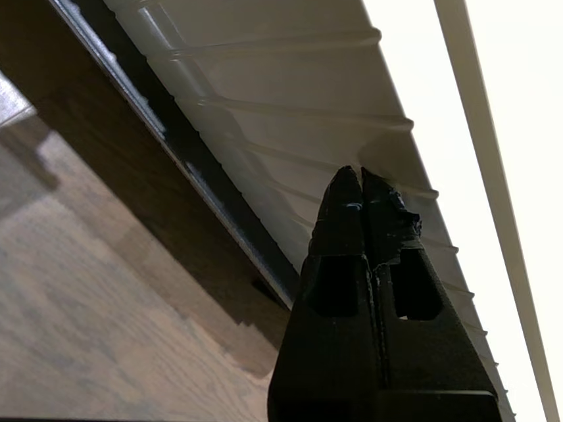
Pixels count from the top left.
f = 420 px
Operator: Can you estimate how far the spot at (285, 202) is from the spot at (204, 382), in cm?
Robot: Just about 48.5 centimeters.
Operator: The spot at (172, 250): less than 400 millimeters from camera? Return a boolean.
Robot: False
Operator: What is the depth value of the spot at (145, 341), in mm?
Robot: Somewhere near 537 millimeters.
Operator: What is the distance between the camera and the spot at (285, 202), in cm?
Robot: The camera is 19.3 centimeters from the spot at (285, 202).
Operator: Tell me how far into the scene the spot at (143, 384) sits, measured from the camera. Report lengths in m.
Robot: Around 0.550 meters.
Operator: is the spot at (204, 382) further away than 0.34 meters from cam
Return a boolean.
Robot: True
